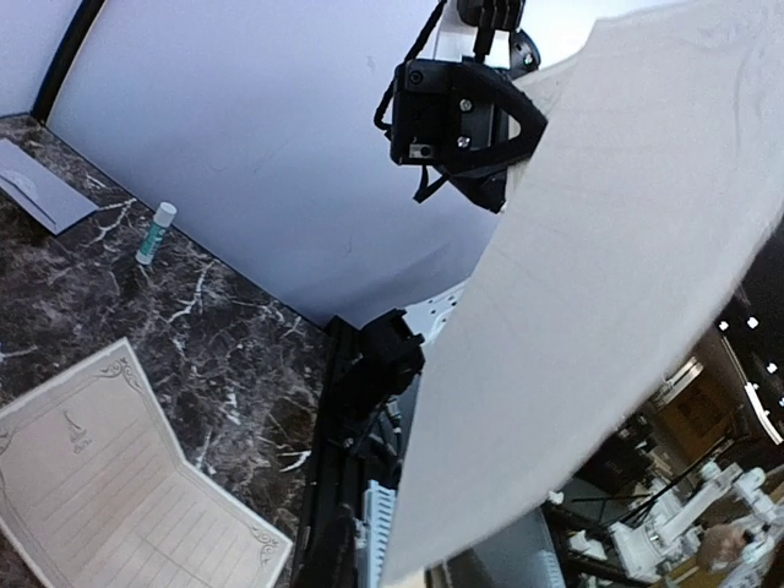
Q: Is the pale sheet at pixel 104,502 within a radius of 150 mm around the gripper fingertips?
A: No.
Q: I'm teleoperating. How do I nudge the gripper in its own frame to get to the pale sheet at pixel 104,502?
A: 212 mm to the left, 154 mm down and 95 mm forward.
